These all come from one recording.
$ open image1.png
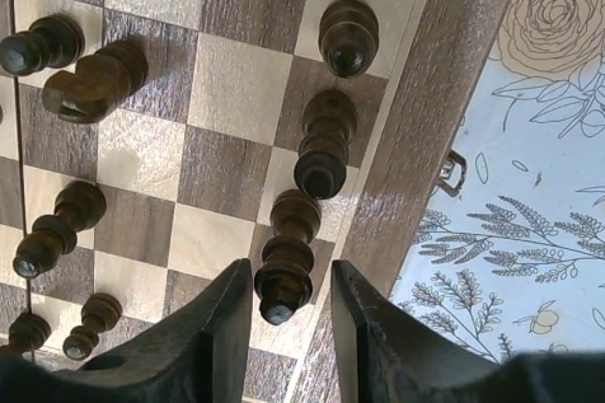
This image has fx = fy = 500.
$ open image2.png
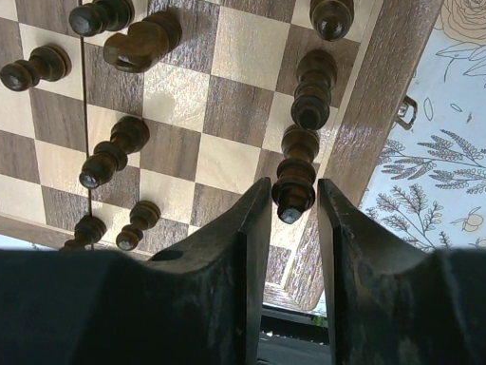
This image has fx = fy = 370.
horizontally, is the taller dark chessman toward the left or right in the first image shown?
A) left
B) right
A
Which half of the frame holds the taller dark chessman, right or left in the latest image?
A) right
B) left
B
